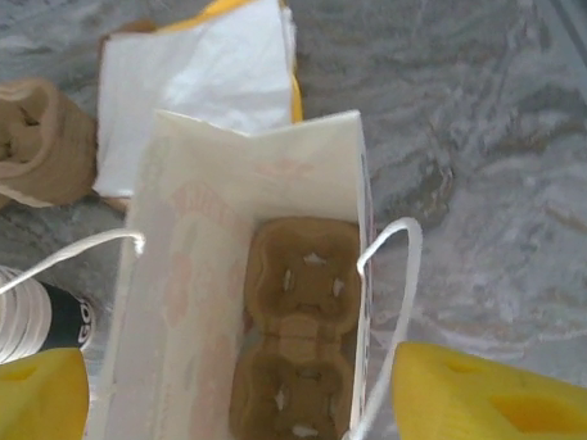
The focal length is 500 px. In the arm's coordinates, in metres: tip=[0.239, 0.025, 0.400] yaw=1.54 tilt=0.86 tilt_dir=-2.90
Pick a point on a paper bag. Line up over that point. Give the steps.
Paper bag: at (211, 182)
Going straight down, the gripper lands at: (370, 373)
Offset right in the picture ~ -0.079 m
Offset up in the picture ~ 0.121 m
Picture right, in the arm's axes = (cos(yaw), sin(yaw)) = (cos(1.54), sin(1.54)) = (0.031, 1.000)
Picture up, in the arm's axes = (-sin(yaw), cos(yaw)) = (-1.000, 0.031)
Move = offset right * picture right + offset up * picture up = -0.079 * (0.031, 1.000) + 0.121 * (-1.000, 0.031) = (-0.123, -0.075) m
Goal = tip + move = (0.239, 0.025) + (-0.123, -0.075) = (0.116, -0.050) m
Distance to move = sqrt((-0.123)**2 + (-0.075)**2) = 0.144 m
Lined up to begin with (within 0.02 m)? 0.144 >= 0.02, so no
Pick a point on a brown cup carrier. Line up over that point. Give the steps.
Brown cup carrier: at (290, 404)
Going straight down, the gripper lands at: (370, 373)
Offset right in the picture ~ -0.070 m
Offset up in the picture ~ -0.024 m
Picture right, in the arm's axes = (cos(yaw), sin(yaw)) = (cos(1.54), sin(1.54)) = (0.031, 1.000)
Picture up, in the arm's axes = (-sin(yaw), cos(yaw)) = (-1.000, 0.031)
Move = offset right * picture right + offset up * picture up = -0.070 * (0.031, 1.000) + (-0.024) * (-1.000, 0.031) = (0.022, -0.071) m
Goal = tip + move = (0.239, 0.025) + (0.022, -0.071) = (0.261, -0.046) m
Distance to move = sqrt(0.022**2 + (-0.071)**2) = 0.074 m
Lined up to begin with (within 0.02 m)? 0.074 >= 0.02, so no
